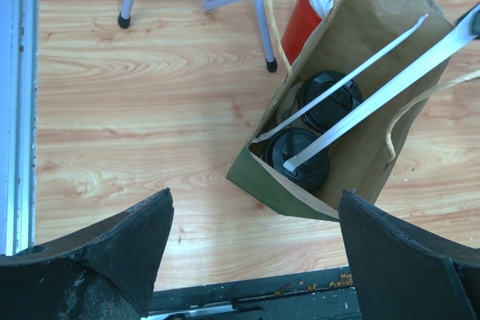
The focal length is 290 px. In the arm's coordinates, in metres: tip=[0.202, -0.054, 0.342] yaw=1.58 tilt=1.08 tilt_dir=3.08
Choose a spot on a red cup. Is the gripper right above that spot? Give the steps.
Red cup: at (305, 20)
Going straight down, the gripper lands at: (231, 211)
Gap right in the picture ≈ 0.094 m
Gap up in the picture ≈ 0.266 m
Picture right, in the arm's axes = (cos(yaw), sin(yaw)) = (cos(1.58), sin(1.58)) = (-0.009, 1.000)
Picture up, in the arm's axes = (-sin(yaw), cos(yaw)) = (-1.000, -0.009)
Move = gap right × picture right + gap up × picture up = 0.094 × (-0.009, 1.000) + 0.266 × (-1.000, -0.009) = (-0.267, 0.092) m
Goal = tip + move = (0.202, -0.054) + (-0.267, 0.092) = (-0.065, 0.038) m
Length of the move = √((-0.267)² + 0.092²) = 0.282 m
Lined up (within 0.02 m)? 0.282 ≥ 0.02, so no
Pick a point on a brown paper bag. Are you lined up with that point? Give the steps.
Brown paper bag: at (364, 23)
Going straight down, the gripper lands at: (231, 211)
Gap right in the picture ≈ 0.134 m
Gap up in the picture ≈ 0.201 m
Picture right, in the arm's axes = (cos(yaw), sin(yaw)) = (cos(1.58), sin(1.58)) = (-0.009, 1.000)
Picture up, in the arm's axes = (-sin(yaw), cos(yaw)) = (-1.000, -0.009)
Move = gap right × picture right + gap up × picture up = 0.134 × (-0.009, 1.000) + 0.201 × (-1.000, -0.009) = (-0.202, 0.132) m
Goal = tip + move = (0.202, -0.054) + (-0.202, 0.132) = (0.000, 0.078) m
Length of the move = √((-0.202)² + 0.132²) = 0.241 m
Lined up (within 0.02 m)? 0.241 ≥ 0.02, so no
